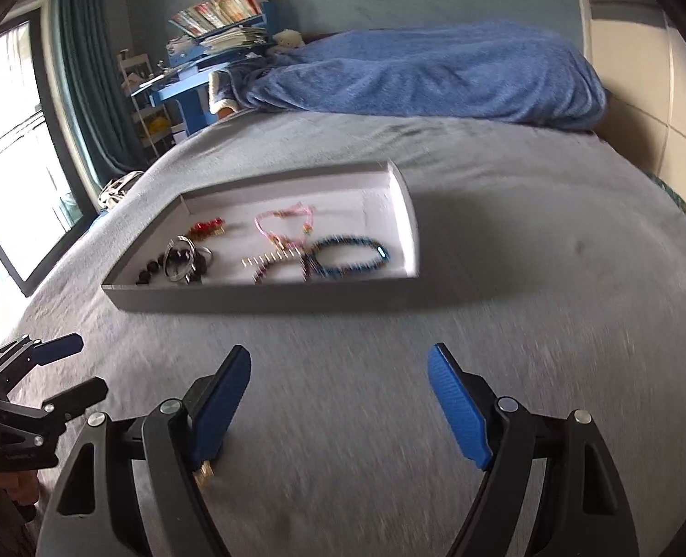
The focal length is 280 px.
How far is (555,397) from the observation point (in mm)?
126

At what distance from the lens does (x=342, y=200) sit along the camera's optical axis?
0.313 meters

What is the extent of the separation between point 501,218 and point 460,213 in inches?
1.87

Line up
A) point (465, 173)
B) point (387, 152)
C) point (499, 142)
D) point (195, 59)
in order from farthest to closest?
point (195, 59)
point (499, 142)
point (387, 152)
point (465, 173)

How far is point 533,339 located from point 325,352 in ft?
0.475

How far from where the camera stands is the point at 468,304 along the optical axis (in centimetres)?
19.1

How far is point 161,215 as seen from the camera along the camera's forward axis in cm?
30.5

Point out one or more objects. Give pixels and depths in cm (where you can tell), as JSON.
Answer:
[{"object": "wide grey-covered bed", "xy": [500, 216], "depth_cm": 27.1}, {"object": "blue wooden desk", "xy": [179, 92], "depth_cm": 115.5}, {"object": "tall dark-framed window", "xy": [14, 161]}, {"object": "rumpled blue blanket", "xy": [432, 74], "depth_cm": 66.5}]

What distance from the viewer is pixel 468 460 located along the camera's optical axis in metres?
0.114

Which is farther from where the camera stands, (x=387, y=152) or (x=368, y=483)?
(x=387, y=152)

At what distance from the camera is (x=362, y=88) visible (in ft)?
2.426

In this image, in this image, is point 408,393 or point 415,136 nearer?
point 408,393

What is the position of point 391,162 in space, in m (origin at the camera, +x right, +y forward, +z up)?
(0.055, 0.298, 0.131)

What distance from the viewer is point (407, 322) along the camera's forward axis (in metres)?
0.188

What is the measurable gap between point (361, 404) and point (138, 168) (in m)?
2.209

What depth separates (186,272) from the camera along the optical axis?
0.832 ft

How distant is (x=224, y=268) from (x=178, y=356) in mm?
99

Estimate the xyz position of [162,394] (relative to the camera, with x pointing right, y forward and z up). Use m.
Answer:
(-0.129, 0.160, -0.083)
